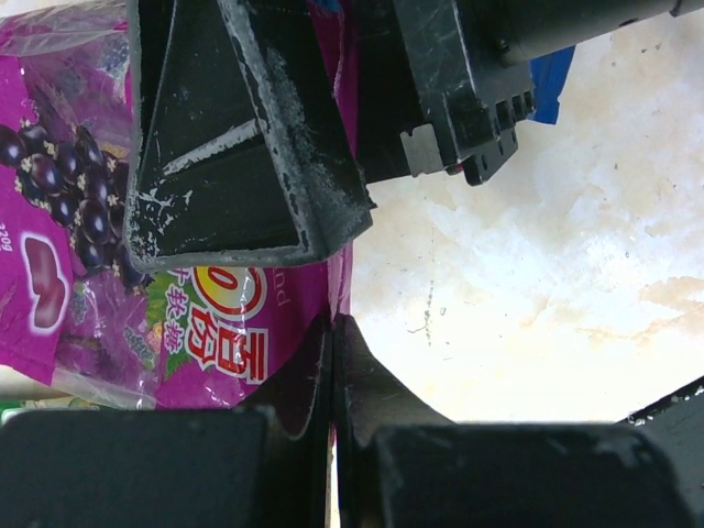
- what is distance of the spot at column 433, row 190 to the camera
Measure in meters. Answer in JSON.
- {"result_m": 0.217}
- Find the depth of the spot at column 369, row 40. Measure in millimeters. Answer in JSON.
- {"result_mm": 155}
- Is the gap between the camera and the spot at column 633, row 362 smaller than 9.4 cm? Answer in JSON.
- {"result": false}
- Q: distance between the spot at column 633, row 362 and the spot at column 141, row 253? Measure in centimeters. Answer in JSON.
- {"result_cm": 21.9}
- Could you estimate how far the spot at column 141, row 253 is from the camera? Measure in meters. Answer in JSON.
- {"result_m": 0.120}
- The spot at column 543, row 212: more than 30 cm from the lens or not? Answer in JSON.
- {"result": false}
